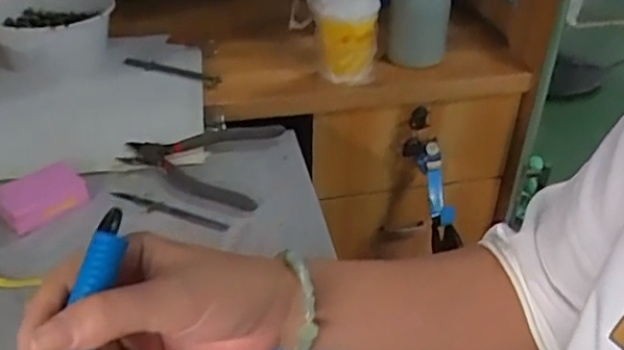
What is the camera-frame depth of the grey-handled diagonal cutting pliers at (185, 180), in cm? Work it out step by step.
Edges: (117, 159), (255, 201)
Physical size across the view ~ 15.7 cm
Size in pixels = sqrt((255 - 117)**2 + (201 - 159)**2) = 144 px
Focal length ~ 630 px
Distance = focal length * physical size / size in pixels = 630 * 15.7 / 144 = 68.7 cm
